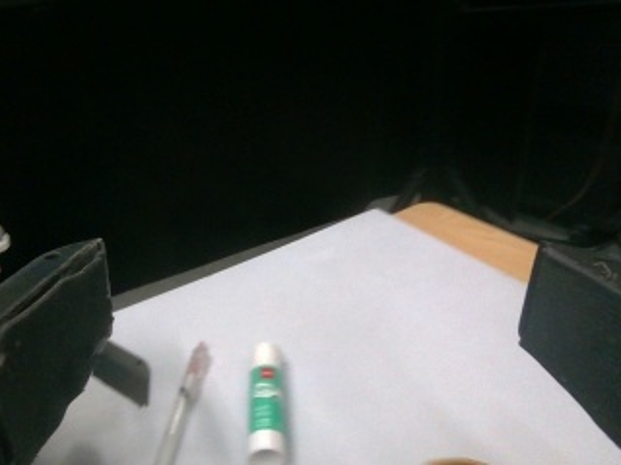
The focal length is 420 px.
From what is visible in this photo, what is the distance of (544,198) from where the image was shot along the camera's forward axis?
55.37 inches

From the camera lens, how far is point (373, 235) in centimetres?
53.1

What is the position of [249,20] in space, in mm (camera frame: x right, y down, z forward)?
(-152, -527, 1030)

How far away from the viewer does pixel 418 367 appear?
1.149 feet

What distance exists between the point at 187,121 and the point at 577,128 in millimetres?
1092

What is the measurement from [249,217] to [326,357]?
0.893 meters

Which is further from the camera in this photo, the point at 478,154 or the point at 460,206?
the point at 460,206

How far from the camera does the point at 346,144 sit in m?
1.338

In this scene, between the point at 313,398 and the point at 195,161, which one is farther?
the point at 195,161

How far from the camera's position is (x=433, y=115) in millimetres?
1443

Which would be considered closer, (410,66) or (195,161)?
(195,161)

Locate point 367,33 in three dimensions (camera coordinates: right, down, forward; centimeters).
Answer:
(16.2, -57.2, 122.8)

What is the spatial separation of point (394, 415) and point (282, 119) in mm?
986

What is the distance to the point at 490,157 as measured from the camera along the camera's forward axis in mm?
1402

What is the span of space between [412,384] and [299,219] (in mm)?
1014

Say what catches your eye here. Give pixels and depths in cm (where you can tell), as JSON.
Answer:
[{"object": "green-and-white glue stick", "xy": [268, 398], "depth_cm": 30.5}, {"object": "clear pen", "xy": [185, 398]}]

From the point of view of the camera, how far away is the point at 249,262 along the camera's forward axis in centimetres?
50.5

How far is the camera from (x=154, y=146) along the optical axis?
3.302 ft
